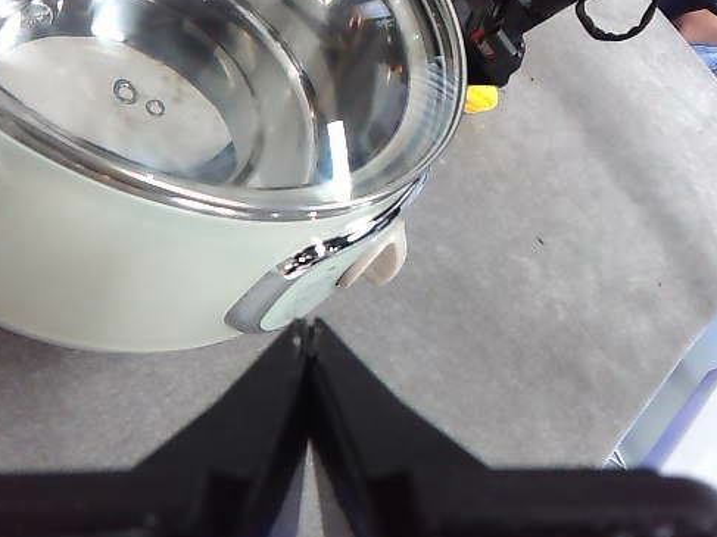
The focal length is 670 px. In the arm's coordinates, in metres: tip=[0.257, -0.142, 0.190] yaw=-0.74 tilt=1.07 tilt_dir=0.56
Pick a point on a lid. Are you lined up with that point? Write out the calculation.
Lid: pixel (196, 69)
Where the gripper would land if it went straight down: (101, 531)
Offset right in the image ≈ 0.002 m
Offset up in the image ≈ 0.224 m
Image right, in the arm's axes = (cos(yaw), sin(yaw)) = (cos(-0.74), sin(-0.74)) = (0.738, -0.674)
Image up, in the arm's axes = (-sin(yaw), cos(yaw)) = (0.674, 0.738)
Move = offset right × image right + offset up × image up = 0.002 × (0.738, -0.674) + 0.224 × (0.674, 0.738) = (0.152, 0.164) m
New position = tip + move = (0.257, -0.142) + (0.152, 0.164) = (0.409, 0.022) m
Length of the move = √(0.152² + 0.164²) = 0.224 m
Lined up (within 0.02 m)? 0.224 ≥ 0.02, so no
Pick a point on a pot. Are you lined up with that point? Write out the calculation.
Pot: pixel (137, 121)
Where the gripper would land if it went straight down: (101, 531)
Offset right in the image ≈ -0.022 m (measured parallel to the ground, though from here the point appears right of the landing spot)
Offset up in the image ≈ 0.184 m
Image right, in the arm's axes = (cos(yaw), sin(yaw)) = (cos(-0.74), sin(-0.74)) = (0.738, -0.674)
Image up, in the arm's axes = (-sin(yaw), cos(yaw)) = (0.674, 0.738)
Move = offset right × image right + offset up × image up = -0.022 × (0.738, -0.674) + 0.184 × (0.674, 0.738) = (0.108, 0.151) m
New position = tip + move = (0.257, -0.142) + (0.108, 0.151) = (0.365, 0.009) m
Length of the move = √(0.108² + 0.151²) = 0.186 m
Lined up (within 0.02 m)? 0.186 ≥ 0.02, so no
